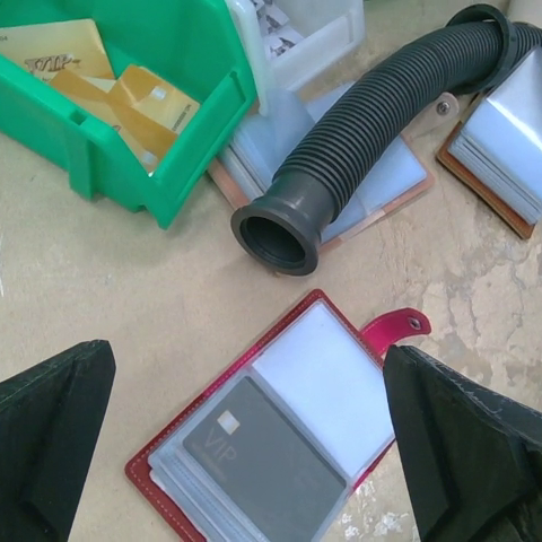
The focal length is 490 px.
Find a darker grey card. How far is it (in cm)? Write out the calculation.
Pixel: (250, 448)
Endpoints: (232, 499), (302, 435)
Span in the image = √((302 - 232)² + (499 - 435)²) = 95 px
Actual span ≈ 5.1 cm
Distance = focal length · actual span / span in the image = 490 · 5.1 / 95 = 26.3 cm
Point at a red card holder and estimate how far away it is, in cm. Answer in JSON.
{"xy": [400, 324], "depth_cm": 31.3}
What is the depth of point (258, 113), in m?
0.325
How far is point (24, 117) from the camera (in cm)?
26.1
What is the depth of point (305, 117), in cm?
33.8
